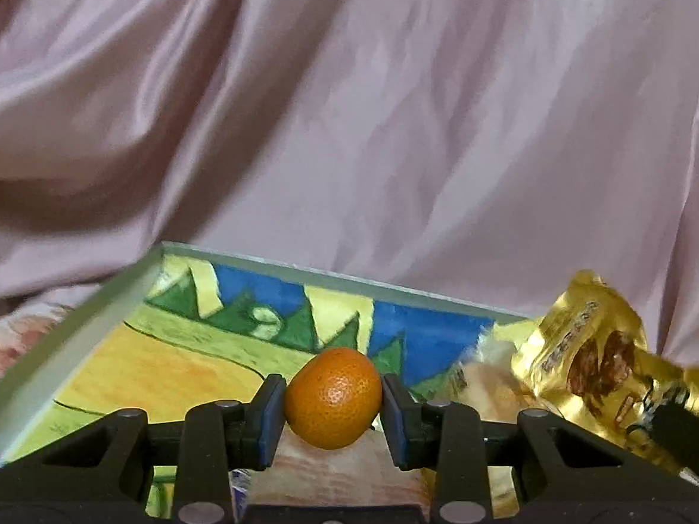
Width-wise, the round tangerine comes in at 0.03 m.
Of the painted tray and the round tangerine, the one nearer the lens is the round tangerine.
